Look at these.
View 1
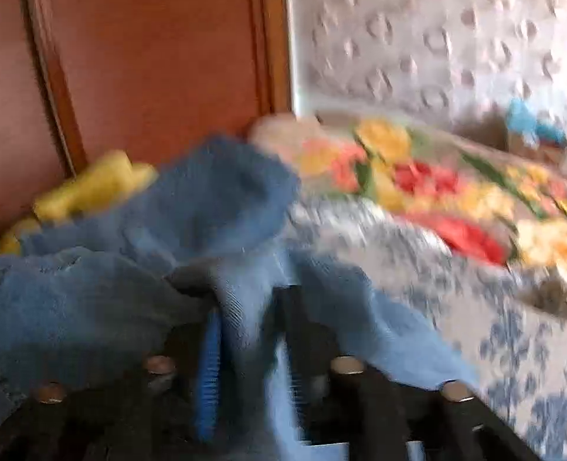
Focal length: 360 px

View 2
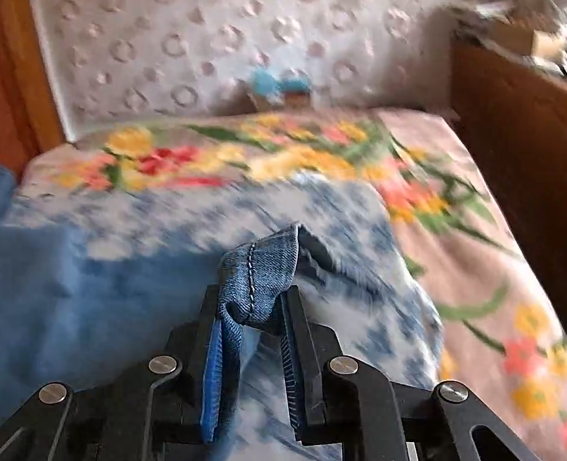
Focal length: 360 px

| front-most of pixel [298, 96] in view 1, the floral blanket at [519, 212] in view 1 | The floral blanket at [519, 212] in view 1. |
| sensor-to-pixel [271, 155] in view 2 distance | 1.06 m. |
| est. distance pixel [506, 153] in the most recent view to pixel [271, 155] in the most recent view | 1.05 m. |
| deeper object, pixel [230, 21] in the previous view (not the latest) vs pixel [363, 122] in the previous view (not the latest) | Pixel [363, 122] in the previous view (not the latest). |
